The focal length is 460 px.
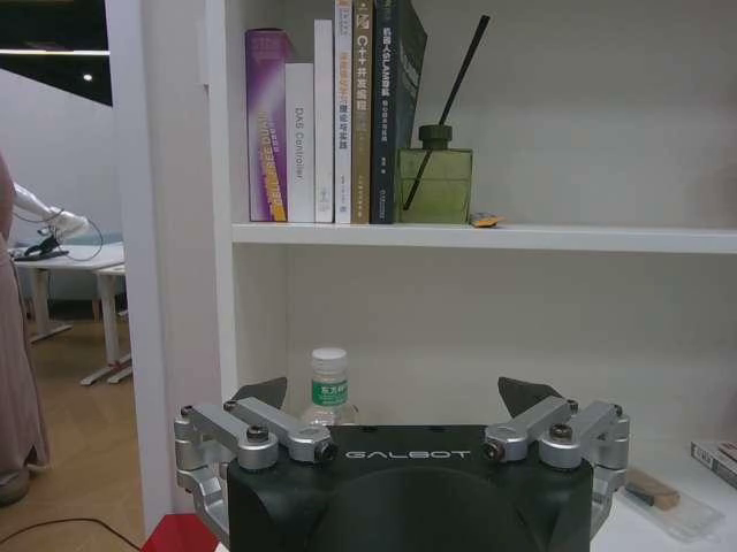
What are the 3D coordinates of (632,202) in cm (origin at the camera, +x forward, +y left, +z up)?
(66.7, -38.7, 11.8)

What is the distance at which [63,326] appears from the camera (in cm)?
380.8

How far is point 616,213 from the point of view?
67.1cm

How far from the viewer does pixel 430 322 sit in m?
0.712

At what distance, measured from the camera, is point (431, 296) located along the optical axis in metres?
0.705

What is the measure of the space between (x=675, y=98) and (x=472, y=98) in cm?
28.5

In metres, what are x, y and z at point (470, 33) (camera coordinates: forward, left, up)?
(0.634, -0.141, 0.350)

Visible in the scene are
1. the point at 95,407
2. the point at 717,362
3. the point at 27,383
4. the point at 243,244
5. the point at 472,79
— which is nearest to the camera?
the point at 243,244

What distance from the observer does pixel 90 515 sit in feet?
5.350

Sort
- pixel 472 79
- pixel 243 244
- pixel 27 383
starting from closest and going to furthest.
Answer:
pixel 243 244 → pixel 472 79 → pixel 27 383

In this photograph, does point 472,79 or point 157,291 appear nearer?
point 472,79

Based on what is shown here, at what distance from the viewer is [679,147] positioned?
0.650 meters

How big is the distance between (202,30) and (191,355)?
50.1 centimetres

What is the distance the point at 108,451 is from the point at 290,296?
1847 mm

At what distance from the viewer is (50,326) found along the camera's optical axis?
374.1 centimetres

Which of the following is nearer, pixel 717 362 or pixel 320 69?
pixel 320 69

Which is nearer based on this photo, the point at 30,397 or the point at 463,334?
the point at 463,334

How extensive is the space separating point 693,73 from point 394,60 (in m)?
0.459

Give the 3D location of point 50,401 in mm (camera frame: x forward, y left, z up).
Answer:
(2479, 1759, -656)

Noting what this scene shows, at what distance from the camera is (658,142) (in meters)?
0.650

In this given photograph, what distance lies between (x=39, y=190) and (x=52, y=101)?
794 mm

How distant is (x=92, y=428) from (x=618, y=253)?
8.048ft

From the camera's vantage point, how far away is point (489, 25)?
0.630 meters
